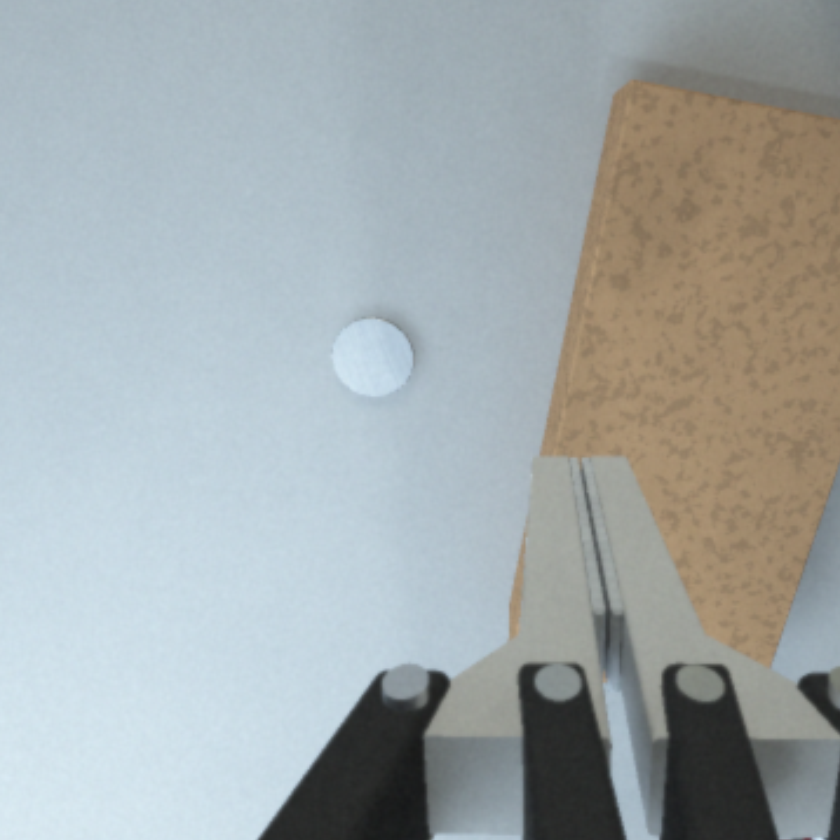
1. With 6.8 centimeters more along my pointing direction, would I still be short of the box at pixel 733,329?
No
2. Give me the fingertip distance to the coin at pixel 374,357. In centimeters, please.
9.9 centimeters
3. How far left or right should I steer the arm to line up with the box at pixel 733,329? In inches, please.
Right by 1.7 inches
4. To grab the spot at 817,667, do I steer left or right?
Right
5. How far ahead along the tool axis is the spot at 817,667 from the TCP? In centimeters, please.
8.4 centimeters
